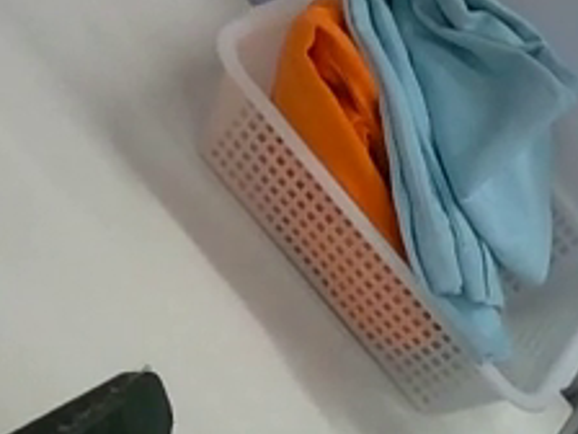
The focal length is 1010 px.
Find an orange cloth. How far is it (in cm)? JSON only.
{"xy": [323, 94], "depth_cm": 66.7}
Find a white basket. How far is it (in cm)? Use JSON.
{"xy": [267, 166], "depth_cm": 71.4}
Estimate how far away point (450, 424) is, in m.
0.79
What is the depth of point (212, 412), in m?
0.64
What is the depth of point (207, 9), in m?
0.86
